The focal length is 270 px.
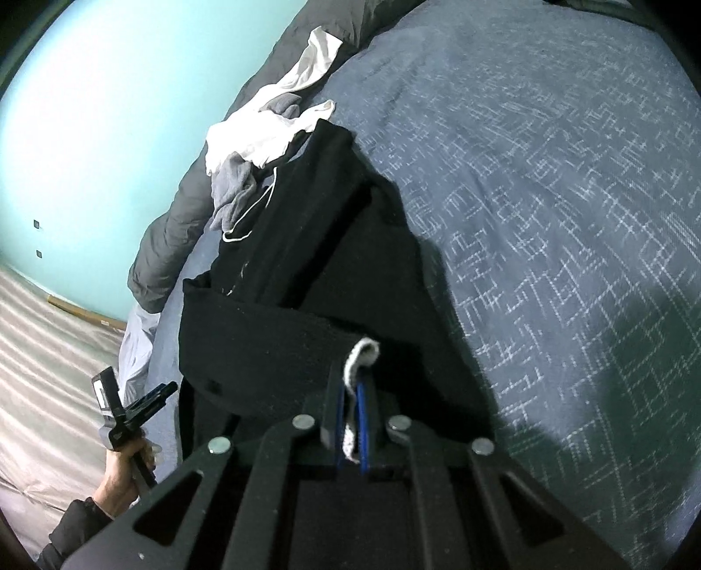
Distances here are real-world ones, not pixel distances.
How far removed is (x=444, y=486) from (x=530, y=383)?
0.219ft

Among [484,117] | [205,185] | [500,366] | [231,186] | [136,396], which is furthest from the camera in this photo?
[136,396]

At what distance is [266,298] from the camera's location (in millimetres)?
235

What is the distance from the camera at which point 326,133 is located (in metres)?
0.301

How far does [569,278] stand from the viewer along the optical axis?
0.088 metres

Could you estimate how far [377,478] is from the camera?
0.213ft

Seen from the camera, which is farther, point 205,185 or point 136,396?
point 136,396

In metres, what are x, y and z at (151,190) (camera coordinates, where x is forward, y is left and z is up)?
(0.990, 0.986, 0.550)

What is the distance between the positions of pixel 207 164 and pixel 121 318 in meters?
1.711

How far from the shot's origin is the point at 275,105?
555 mm

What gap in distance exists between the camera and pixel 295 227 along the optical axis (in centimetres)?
25.9

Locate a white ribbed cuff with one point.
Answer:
(360, 352)

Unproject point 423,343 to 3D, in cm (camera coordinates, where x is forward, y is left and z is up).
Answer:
(12.4, -3.5, -2.0)

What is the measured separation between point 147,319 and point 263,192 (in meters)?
1.153

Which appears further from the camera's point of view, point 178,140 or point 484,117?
point 178,140

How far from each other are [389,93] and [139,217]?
56.35 inches

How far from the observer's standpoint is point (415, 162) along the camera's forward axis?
0.641ft

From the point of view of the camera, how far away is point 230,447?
0.219 feet
